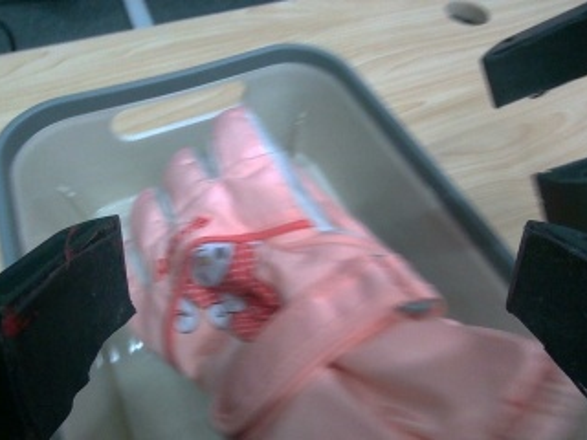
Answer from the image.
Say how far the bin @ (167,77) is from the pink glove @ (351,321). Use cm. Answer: Approximately 17 cm.
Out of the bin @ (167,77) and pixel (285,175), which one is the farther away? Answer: The more distant is the bin @ (167,77).
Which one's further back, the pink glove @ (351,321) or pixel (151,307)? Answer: Pixel (151,307) is deeper.
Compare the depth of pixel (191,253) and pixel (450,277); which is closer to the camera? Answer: Looks like pixel (191,253).
